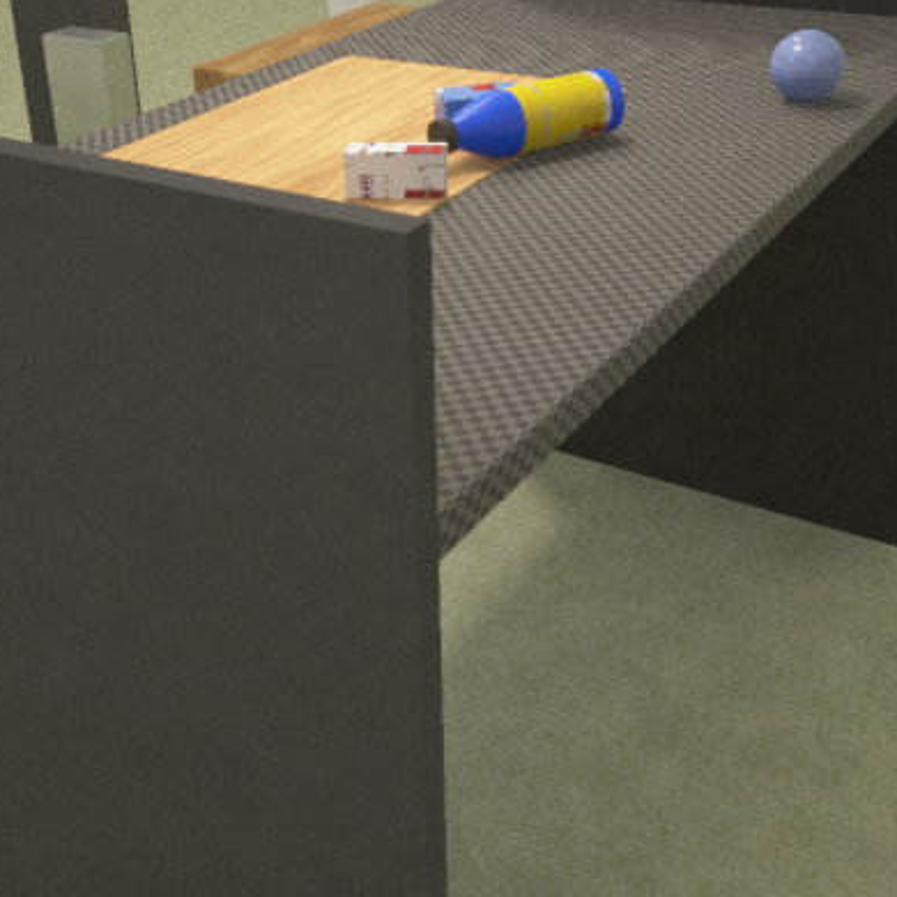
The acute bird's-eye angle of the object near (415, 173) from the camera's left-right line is 5 deg.
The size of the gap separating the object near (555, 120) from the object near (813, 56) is 0.18 m.
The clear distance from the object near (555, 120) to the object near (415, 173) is 0.03 m.
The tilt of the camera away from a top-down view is 60 deg.
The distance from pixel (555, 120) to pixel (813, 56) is 0.27 m.
